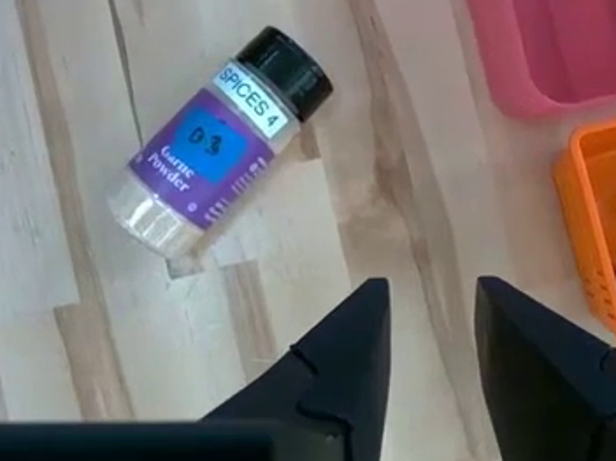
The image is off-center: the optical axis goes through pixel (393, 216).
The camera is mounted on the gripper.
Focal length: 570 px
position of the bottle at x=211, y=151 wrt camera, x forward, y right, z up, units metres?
[0.247, -0.078, 0.026]
